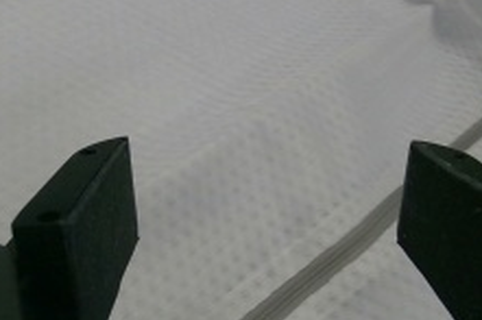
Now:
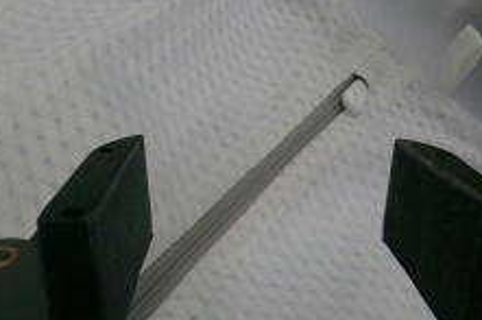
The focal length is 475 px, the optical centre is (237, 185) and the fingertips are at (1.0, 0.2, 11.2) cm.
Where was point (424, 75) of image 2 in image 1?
out of view
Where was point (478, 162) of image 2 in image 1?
out of view
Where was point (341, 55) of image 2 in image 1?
out of view
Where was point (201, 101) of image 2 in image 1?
[390, 117]
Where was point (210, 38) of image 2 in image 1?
[397, 72]
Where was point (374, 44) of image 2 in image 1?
out of view
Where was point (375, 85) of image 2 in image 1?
out of view
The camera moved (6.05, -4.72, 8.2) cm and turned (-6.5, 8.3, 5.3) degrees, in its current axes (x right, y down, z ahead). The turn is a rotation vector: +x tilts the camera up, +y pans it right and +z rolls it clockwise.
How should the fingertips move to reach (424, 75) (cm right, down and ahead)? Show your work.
Same point in image 1: out of view, so can't triangulate
Depth by eye: about 23.2 cm
Right of the camera = (x - centre x) * depth / focal length = (424 - 237) * 23.2 / 475 = 9.1 cm
Down from the camera = (y - centre y) * depth / focal length = (75 - 185) * 23.2 / 475 = -5.4 cm
From the fingertips = (right, down, depth) - fingertips = (9.1, -5.4, 23.2) - (1.0, 0.2, 11.2) = (8.1, -5.6, 12.0) cm
Would closing now pinch that exact spot? no
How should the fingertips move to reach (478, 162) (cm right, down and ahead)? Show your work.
Same point in image 1: out of view, so can't triangulate
Depth by eye: about 21.4 cm
Right of the camera = (x - centre x) * depth / focal length = (478 - 237) * 21.4 / 475 = 10.9 cm
Down from the camera = (y - centre y) * depth / focal length = (162 - 185) * 21.4 / 475 = -1.0 cm
From the fingertips = (right, down, depth) - fingertips = (10.9, -1.0, 21.4) - (1.0, 0.2, 11.2) = (9.9, -1.2, 10.2) cm
Would closing now pinch that exact spot? no
